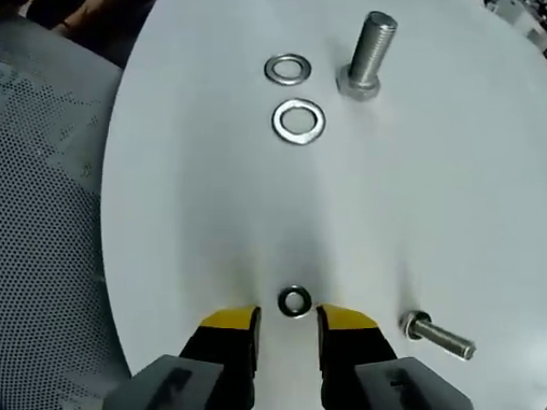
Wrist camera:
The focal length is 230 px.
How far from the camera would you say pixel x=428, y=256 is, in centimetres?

Pixel x=428, y=256 sits about 12.6 cm away.

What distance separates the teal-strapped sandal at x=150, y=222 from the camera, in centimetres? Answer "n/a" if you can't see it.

n/a

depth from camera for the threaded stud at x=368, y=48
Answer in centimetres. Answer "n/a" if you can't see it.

Roughly 10.5 cm.

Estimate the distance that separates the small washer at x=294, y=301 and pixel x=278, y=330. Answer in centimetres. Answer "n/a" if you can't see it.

It's about 2.1 cm.

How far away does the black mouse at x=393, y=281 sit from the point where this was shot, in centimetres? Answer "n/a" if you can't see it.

n/a

